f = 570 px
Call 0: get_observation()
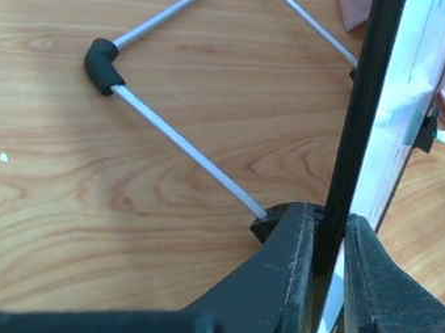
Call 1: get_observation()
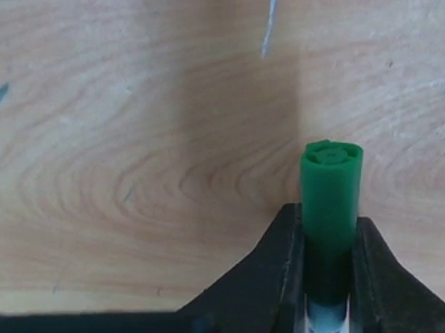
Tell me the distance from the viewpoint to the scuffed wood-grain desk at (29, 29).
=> Estimated at 12.9 cm.
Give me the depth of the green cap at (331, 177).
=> Its depth is about 11.3 cm.
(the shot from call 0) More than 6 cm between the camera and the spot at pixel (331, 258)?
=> yep
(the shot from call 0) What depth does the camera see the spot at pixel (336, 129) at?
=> The camera is 33.4 cm from the spot at pixel (336, 129).
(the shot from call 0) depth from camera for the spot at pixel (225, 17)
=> Approximately 31.8 cm.
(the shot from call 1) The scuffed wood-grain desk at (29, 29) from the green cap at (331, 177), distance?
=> Around 7.1 cm, point to point.
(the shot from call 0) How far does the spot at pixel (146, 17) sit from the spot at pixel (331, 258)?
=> It's about 18.8 cm.
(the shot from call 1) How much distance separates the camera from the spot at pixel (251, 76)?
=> The depth is 13.2 cm.
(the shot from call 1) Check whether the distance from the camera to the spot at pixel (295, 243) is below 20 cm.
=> yep
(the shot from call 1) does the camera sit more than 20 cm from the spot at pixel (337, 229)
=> nope
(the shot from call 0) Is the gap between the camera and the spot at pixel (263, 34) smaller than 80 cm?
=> yep
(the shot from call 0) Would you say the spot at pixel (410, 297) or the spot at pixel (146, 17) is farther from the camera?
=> The spot at pixel (146, 17) is more distant.
